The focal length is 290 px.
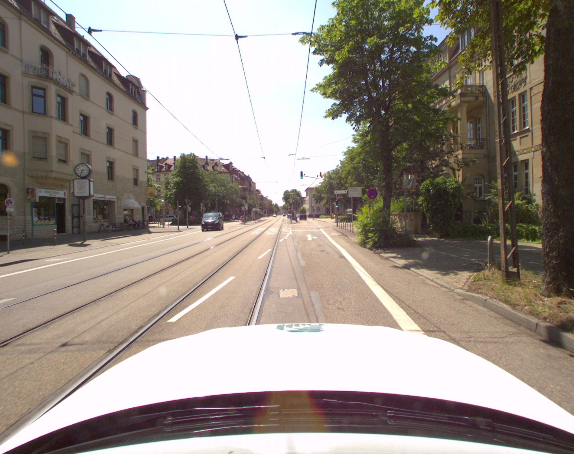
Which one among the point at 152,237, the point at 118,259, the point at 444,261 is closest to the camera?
the point at 444,261

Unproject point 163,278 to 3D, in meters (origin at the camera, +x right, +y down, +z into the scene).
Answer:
(-3.01, 1.23, 7.40)

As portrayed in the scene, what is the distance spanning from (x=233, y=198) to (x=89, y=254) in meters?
65.1

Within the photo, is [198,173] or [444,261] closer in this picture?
[444,261]

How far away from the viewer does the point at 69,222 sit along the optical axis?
24.3 metres

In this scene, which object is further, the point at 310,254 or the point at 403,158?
the point at 403,158

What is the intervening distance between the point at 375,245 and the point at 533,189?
11107mm

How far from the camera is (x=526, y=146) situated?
16667 mm

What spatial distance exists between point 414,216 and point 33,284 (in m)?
18.4

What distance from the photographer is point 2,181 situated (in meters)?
18.8

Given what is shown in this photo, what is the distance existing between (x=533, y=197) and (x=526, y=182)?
15.7ft

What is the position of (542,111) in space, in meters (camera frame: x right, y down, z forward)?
(4.26, -1.89, 4.64)

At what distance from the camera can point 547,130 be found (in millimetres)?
4523

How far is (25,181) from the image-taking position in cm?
2026

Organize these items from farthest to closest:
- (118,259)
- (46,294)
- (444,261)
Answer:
(118,259)
(444,261)
(46,294)

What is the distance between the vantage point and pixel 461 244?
12.4 m

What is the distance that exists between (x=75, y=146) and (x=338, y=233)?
23.5m

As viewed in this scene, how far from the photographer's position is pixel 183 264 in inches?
374

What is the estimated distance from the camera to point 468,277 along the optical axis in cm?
681

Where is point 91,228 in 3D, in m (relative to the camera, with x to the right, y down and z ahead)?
(-17.57, 0.08, 27.15)

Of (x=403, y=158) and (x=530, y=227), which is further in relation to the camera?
(x=403, y=158)

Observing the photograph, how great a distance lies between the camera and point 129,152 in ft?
111

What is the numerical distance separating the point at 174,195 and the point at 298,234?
38895 mm
